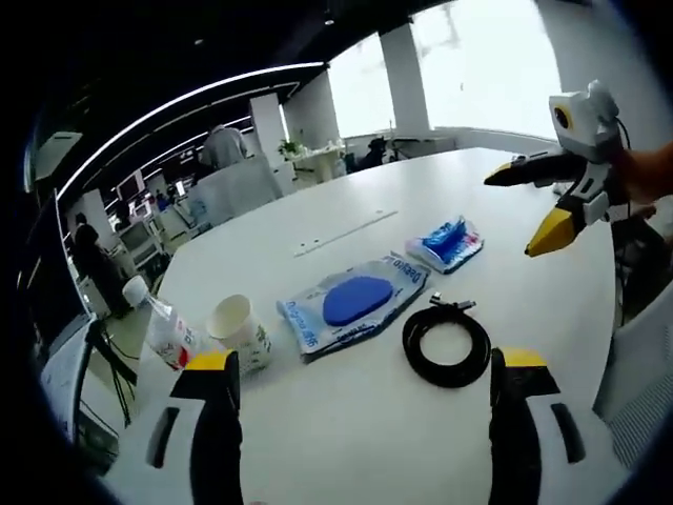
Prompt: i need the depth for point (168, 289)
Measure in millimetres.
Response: 469

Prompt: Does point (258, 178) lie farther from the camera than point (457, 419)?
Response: yep

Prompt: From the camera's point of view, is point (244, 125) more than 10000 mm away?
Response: nope

